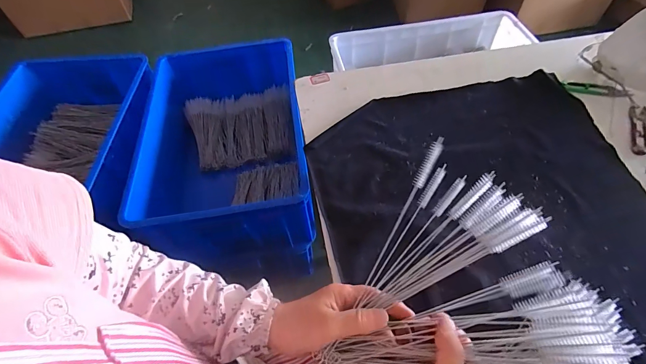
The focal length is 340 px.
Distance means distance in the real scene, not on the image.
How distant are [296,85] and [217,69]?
0.56m

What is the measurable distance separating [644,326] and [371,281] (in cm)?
33.3

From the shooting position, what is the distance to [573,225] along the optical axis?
0.48 metres

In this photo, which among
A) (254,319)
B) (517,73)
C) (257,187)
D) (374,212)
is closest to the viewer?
(254,319)

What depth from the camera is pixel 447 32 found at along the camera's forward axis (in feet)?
3.65

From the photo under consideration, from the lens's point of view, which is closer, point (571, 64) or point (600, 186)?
point (600, 186)

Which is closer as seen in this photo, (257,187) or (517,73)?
(517,73)

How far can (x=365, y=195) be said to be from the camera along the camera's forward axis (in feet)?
1.66

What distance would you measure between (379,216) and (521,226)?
0.20 m

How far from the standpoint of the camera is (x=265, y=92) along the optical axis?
3.850 ft

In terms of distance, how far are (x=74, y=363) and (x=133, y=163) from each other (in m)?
0.78

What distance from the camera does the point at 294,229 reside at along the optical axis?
906 millimetres

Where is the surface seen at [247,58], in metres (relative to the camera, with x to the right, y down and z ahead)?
(-0.240, -0.393, 1.092)

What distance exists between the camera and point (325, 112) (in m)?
0.62

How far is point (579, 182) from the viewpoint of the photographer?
1.685 feet

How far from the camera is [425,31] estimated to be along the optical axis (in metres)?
1.11

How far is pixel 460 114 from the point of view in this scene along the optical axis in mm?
593

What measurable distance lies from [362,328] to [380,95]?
428 millimetres

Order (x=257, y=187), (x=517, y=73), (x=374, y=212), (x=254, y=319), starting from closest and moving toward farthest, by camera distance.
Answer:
(x=254, y=319) < (x=374, y=212) < (x=517, y=73) < (x=257, y=187)

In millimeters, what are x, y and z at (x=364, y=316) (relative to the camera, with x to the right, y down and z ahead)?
(40, 129, 328)

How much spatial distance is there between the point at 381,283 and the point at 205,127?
949 mm

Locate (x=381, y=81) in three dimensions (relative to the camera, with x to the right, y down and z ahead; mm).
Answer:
(108, -186, 639)
